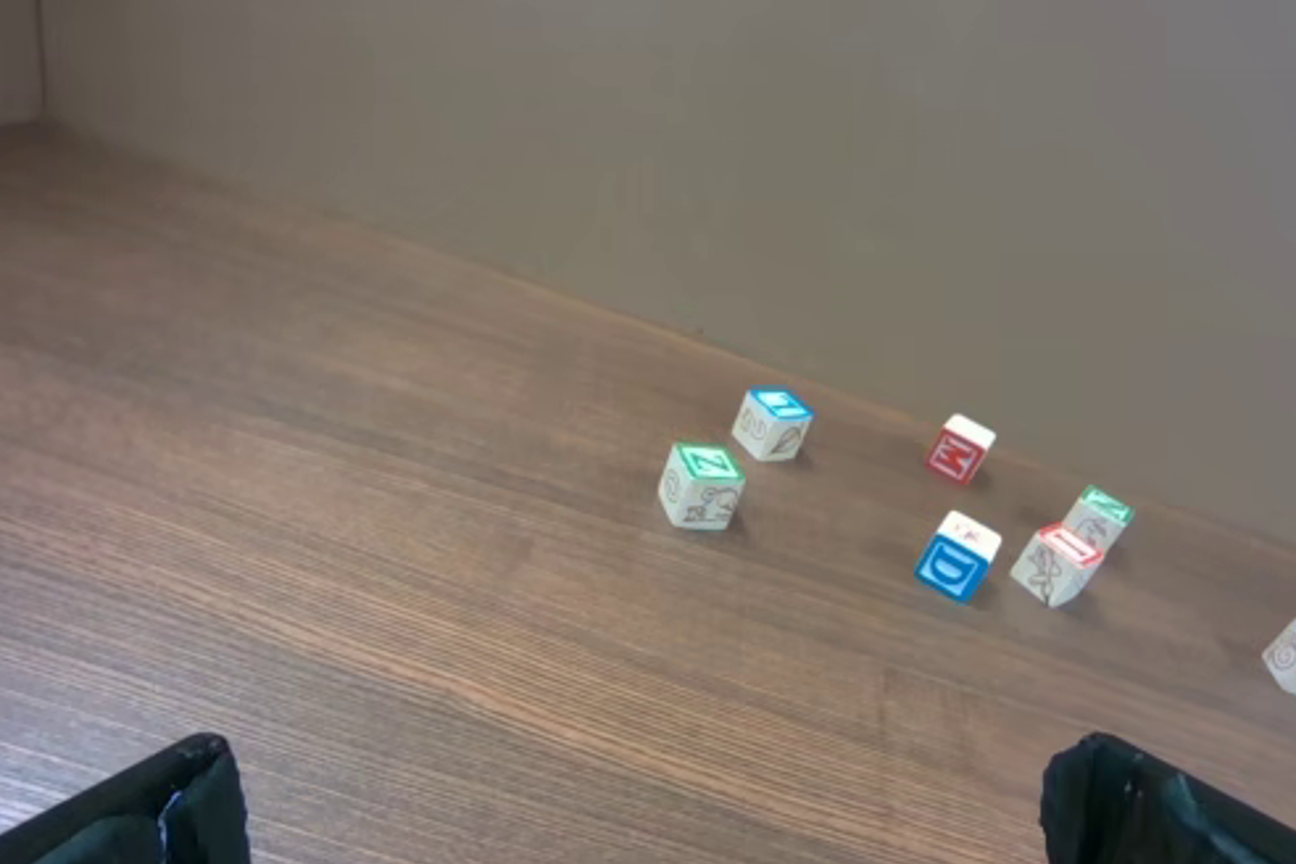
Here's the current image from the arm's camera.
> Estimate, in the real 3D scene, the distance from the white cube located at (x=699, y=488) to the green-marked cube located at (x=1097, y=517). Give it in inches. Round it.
10
